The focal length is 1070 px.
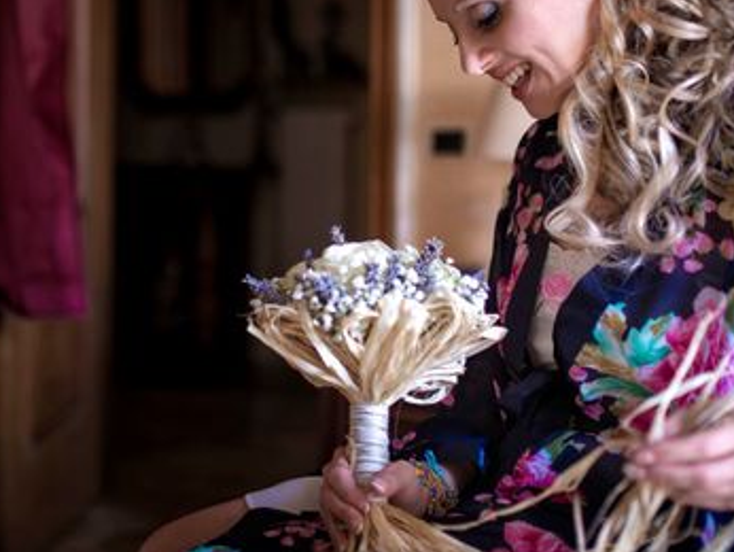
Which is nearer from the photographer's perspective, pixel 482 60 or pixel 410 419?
pixel 482 60

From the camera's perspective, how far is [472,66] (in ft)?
4.29

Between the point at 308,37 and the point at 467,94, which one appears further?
the point at 308,37

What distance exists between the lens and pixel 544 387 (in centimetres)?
136

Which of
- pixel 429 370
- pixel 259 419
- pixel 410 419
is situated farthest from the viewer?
pixel 259 419

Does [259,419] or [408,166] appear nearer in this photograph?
[408,166]

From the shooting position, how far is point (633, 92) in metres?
1.25

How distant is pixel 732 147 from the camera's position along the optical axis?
124cm

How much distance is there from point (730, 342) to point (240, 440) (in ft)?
11.5

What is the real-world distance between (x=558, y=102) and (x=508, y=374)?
35 cm

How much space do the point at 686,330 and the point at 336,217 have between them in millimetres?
4372

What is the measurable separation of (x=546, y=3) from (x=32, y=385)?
7.14 ft

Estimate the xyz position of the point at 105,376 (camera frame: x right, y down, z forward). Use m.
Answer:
(-0.92, 0.36, 3.73)

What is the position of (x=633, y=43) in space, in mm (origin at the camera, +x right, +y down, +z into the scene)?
(312, -275, 1292)

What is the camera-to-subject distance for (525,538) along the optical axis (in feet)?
4.06

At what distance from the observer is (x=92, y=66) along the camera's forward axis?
3.34 meters

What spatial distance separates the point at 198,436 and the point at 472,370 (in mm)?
3280

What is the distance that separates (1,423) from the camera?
2.82 meters

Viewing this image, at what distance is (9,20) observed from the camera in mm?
2570

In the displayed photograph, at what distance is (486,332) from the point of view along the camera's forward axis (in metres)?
1.20

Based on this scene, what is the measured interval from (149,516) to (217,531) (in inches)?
87.6

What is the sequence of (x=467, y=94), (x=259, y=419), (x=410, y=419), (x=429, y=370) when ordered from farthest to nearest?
(x=259, y=419) → (x=467, y=94) → (x=410, y=419) → (x=429, y=370)

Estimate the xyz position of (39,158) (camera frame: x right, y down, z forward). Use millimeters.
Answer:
(-832, -297, 2647)
